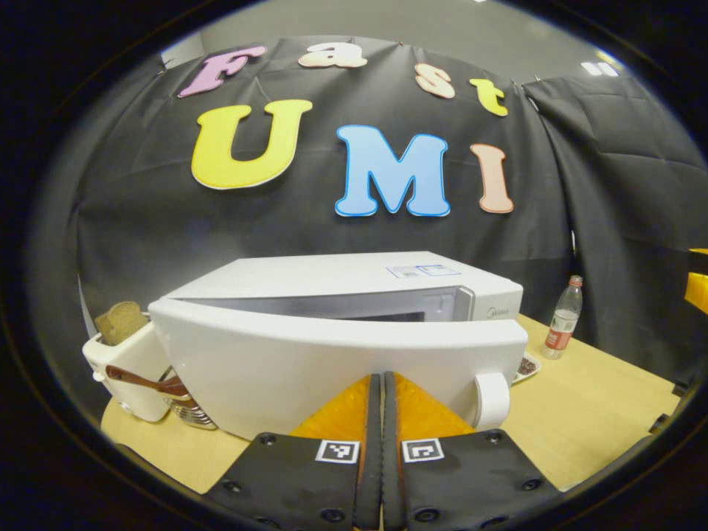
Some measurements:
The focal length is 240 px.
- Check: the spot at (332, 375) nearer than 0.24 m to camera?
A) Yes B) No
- A)
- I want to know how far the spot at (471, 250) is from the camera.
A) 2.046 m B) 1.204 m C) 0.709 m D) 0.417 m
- C)
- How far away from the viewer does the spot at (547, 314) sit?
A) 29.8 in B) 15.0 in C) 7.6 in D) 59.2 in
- A)
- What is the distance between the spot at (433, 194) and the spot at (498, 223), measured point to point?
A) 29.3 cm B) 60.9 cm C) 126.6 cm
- A)
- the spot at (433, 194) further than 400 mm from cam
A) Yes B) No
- A)
